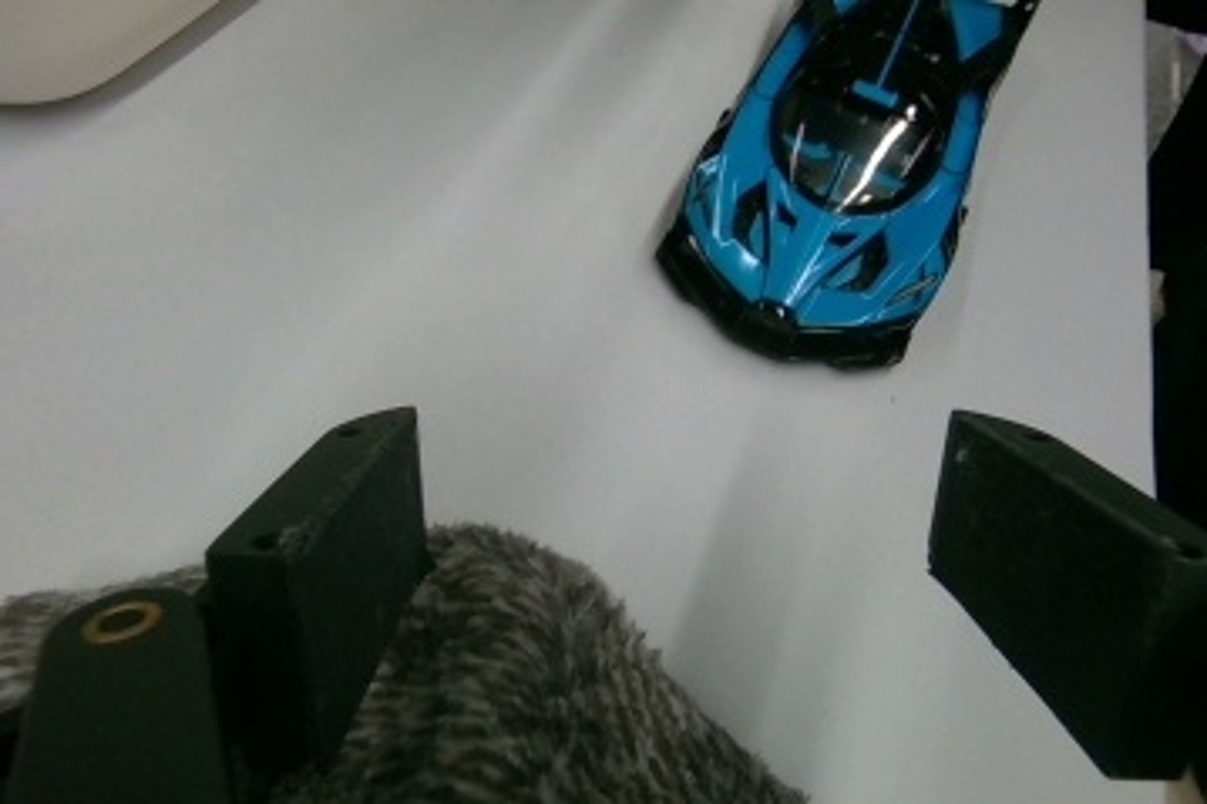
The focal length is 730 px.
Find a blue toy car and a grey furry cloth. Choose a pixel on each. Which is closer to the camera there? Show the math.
Blue toy car: at (811, 240), depth ≈ 17.4 cm
Grey furry cloth: at (522, 711), depth ≈ 9.0 cm
Depths: 9.0 < 17.4
Answer: grey furry cloth
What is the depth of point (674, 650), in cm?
14.6
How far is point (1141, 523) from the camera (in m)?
0.07
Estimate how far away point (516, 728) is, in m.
0.09
